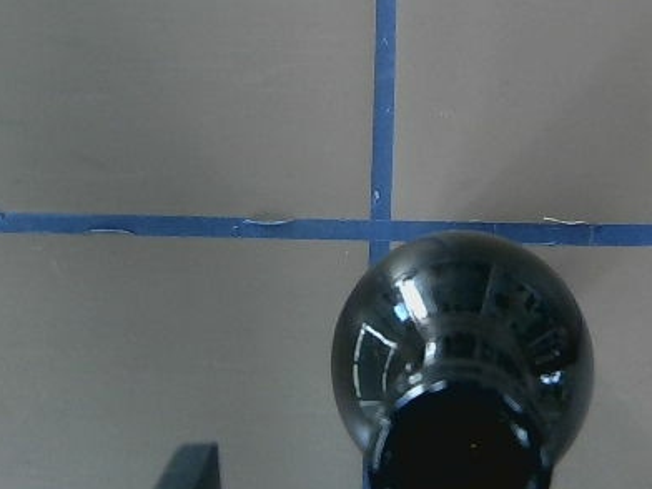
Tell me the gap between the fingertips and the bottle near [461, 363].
Roughly 1.9 centimetres.
